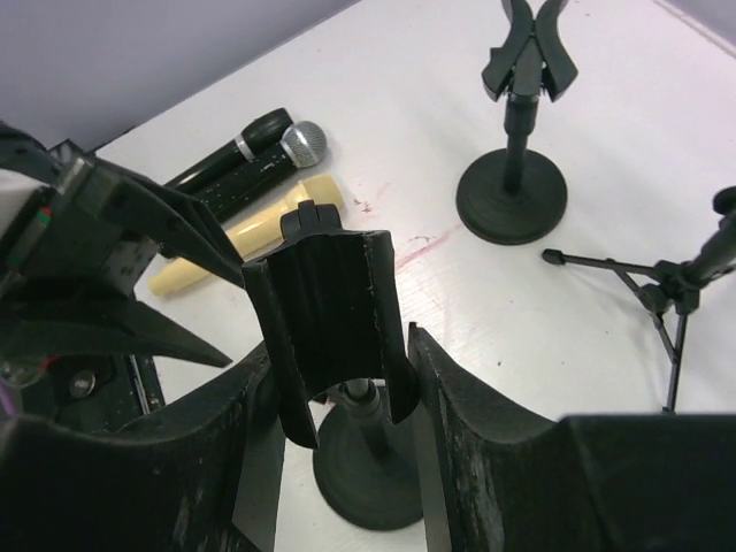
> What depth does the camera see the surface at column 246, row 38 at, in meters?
It's about 0.660 meters away.
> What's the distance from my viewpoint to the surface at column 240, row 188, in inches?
Roughly 20.2 inches.
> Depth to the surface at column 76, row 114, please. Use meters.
Around 0.633 meters.
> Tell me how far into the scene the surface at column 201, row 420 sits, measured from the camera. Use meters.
0.075 meters, roughly.
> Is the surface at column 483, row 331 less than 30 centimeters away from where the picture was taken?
no
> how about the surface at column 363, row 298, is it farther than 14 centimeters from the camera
no
